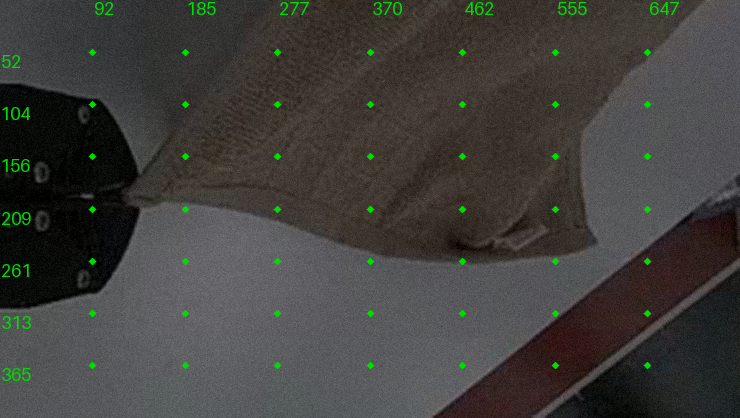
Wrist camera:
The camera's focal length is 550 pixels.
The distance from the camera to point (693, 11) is 34.5 cm.
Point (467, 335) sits 44.3 cm from the camera.
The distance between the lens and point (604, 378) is 293.9 cm.
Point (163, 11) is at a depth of 25.0 cm.
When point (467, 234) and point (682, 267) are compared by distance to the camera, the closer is point (467, 234).
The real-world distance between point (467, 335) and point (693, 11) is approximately 26.8 cm.
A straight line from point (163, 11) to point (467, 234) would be 23.8 cm long.
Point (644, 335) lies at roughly 283.0 cm from the camera.
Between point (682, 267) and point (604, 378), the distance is 74.6 cm.
